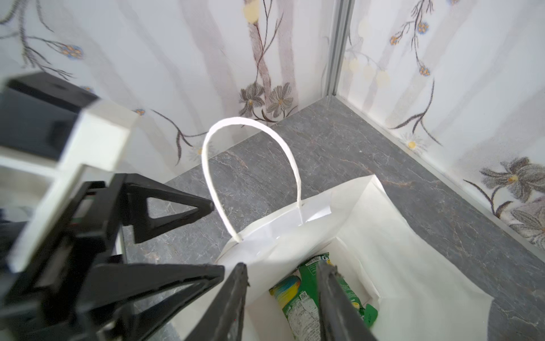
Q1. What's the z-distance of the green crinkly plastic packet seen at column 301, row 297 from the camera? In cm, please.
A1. 31.3cm

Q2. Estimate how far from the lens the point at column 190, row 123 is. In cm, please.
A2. 49.9cm

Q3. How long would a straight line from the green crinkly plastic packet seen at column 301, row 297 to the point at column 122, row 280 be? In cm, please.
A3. 27.9cm

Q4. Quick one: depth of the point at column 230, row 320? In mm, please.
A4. 68mm

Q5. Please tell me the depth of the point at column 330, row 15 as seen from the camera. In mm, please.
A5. 516mm

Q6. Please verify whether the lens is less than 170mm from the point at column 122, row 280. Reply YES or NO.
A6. YES

